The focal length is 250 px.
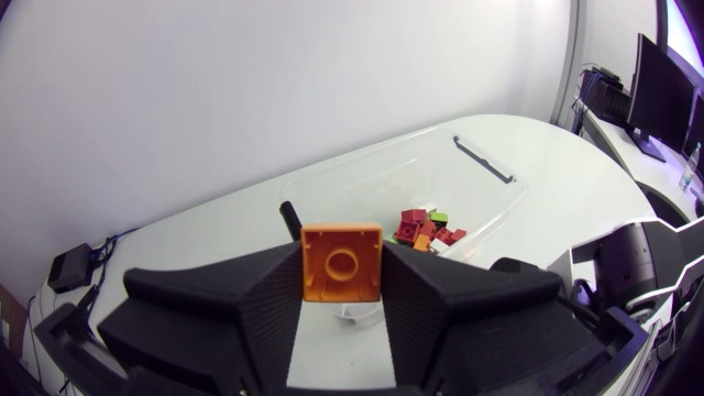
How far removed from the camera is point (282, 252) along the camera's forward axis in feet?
0.267

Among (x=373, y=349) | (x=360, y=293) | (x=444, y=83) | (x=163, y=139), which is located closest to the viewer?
(x=360, y=293)

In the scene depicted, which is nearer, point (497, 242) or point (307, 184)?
point (307, 184)

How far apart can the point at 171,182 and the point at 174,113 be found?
174 mm

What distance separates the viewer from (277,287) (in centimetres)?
6.5

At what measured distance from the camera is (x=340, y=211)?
1.200 feet

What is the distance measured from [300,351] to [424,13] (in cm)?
75.0

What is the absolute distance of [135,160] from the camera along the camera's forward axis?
16.76 inches

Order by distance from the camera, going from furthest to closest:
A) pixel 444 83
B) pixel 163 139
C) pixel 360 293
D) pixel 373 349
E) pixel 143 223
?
1. pixel 444 83
2. pixel 143 223
3. pixel 163 139
4. pixel 373 349
5. pixel 360 293

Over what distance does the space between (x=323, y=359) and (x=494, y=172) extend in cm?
36.1

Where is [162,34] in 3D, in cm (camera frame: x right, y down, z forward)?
(-33.7, -27.2, 31.8)

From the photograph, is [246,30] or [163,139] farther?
[163,139]

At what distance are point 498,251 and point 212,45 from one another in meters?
0.659

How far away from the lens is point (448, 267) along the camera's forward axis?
6.3cm

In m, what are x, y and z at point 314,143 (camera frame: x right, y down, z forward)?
(-0.069, -0.089, 0.613)

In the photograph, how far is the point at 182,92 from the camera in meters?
0.406

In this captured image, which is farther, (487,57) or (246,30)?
(487,57)

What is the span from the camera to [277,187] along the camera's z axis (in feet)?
1.907

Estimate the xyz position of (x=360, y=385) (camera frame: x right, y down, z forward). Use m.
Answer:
(0.025, 0.278, 0.251)

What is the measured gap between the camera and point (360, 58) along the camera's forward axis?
52.7 cm

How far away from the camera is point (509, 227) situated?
0.411 m

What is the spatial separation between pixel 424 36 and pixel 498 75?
422mm

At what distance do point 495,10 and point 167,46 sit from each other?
0.918 metres
